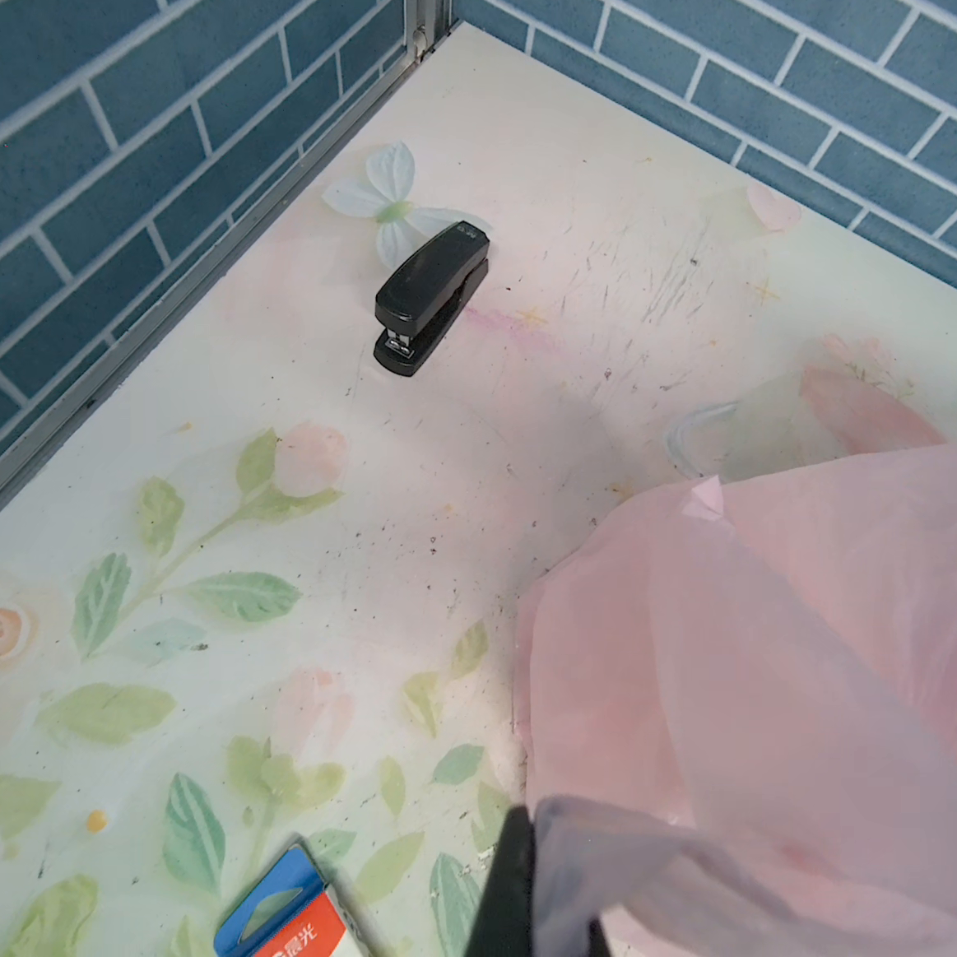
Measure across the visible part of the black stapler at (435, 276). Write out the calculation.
True size ≈ 10.7 cm
Opposite edges: (377, 361), (472, 225)
Size in pixels = sqrt((472 - 377)^2 + (361 - 225)^2) = 166 px
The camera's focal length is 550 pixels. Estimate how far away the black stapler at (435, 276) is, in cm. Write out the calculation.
Depth = focal length * true size / size in pixels = 550 * 10.7 / 166 = 35.5 cm
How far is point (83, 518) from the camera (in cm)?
29.2
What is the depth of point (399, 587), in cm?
30.9
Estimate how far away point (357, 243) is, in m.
0.391
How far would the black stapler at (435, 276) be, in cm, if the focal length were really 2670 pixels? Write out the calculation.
Depth = focal length * true size / size in pixels = 2670 * 10.7 / 166 = 172.1 cm
